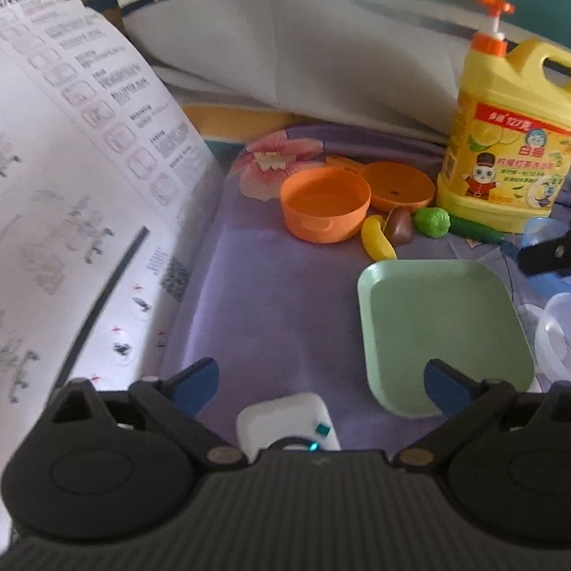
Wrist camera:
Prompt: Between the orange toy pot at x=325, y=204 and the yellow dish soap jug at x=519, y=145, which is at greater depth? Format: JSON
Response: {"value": "orange toy pot"}

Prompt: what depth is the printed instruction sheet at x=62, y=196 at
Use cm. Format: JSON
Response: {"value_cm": 21.4}

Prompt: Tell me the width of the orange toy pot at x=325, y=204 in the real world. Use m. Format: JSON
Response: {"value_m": 0.092}

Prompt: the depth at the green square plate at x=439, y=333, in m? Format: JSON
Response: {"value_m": 0.254}

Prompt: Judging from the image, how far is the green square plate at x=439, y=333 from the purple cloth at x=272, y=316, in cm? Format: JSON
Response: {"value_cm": 13.9}

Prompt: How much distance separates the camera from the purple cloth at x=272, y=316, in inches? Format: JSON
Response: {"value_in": 10.4}

